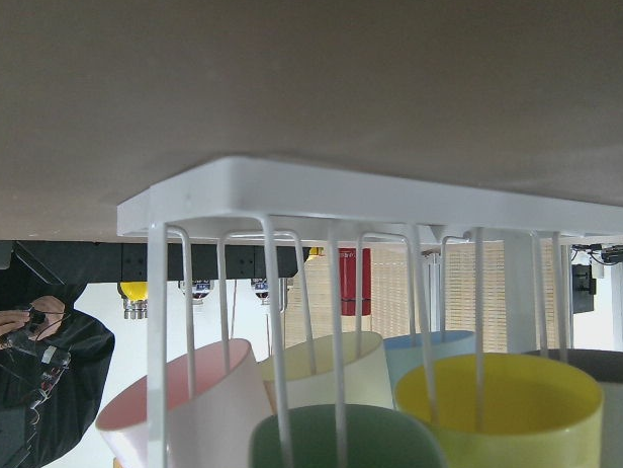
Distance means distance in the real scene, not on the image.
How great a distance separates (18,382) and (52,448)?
24.1cm

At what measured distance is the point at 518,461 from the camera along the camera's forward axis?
14.6 centimetres

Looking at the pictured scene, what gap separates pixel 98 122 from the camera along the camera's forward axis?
0.091 meters

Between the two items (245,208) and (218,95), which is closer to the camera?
(218,95)

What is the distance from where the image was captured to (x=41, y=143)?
0.106 metres

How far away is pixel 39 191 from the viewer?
0.573 feet

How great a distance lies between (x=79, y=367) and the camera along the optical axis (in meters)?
1.507

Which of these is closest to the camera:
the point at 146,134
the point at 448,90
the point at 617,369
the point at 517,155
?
the point at 448,90

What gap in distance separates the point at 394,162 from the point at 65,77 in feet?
0.273

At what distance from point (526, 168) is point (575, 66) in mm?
76

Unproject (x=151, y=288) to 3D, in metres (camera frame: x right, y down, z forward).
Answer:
(-0.057, 0.019, 0.167)

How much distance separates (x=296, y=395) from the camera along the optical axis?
0.226 m

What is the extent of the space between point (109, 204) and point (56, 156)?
97 mm

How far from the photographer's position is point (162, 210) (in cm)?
15.6

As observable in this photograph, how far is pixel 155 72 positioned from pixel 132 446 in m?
0.167

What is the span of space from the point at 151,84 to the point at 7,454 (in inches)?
46.16

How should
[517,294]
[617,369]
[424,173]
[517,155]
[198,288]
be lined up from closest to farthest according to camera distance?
[517,155] < [424,173] < [617,369] < [517,294] < [198,288]

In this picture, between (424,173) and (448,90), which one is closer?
(448,90)

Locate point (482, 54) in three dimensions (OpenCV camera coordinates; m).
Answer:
(0.022, -0.023, 0.062)

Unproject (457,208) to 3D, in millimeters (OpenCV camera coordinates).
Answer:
(50, -9, 162)

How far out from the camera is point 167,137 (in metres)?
0.102

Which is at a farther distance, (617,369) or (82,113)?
(617,369)

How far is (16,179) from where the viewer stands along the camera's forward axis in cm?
15.1
